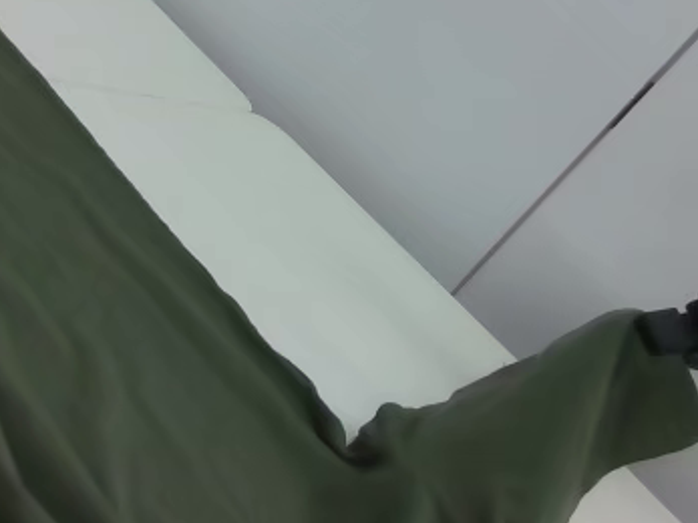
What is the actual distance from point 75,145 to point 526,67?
399 millimetres

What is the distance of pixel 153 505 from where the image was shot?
41.7 centimetres

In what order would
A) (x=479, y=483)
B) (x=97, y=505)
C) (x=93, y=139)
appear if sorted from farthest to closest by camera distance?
(x=93, y=139)
(x=479, y=483)
(x=97, y=505)

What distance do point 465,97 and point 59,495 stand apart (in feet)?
1.978

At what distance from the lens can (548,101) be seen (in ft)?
2.944

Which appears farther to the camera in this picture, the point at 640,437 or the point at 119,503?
the point at 640,437

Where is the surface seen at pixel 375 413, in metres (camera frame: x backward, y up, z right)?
(-0.614, -0.075, 0.013)

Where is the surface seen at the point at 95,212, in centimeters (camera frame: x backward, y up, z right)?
(-57.0, 2.3, -11.9)

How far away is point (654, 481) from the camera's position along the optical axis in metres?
0.895

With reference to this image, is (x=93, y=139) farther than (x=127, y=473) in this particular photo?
Yes

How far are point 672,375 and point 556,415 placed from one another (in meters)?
0.063

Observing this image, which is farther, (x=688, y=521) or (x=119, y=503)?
(x=688, y=521)

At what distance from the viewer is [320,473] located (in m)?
0.493

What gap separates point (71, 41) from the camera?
2.467 feet

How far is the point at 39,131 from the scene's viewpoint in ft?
1.967

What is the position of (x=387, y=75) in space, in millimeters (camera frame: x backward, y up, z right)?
(-937, 142, 29)

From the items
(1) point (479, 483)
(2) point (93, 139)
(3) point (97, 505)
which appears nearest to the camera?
(3) point (97, 505)

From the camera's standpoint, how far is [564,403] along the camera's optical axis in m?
0.545

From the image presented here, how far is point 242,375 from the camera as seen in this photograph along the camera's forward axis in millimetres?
540

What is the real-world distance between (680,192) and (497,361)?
0.572ft

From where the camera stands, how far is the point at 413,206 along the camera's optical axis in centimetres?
94.0

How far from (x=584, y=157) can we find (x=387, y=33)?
0.175 metres

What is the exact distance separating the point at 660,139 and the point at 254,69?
0.315 meters
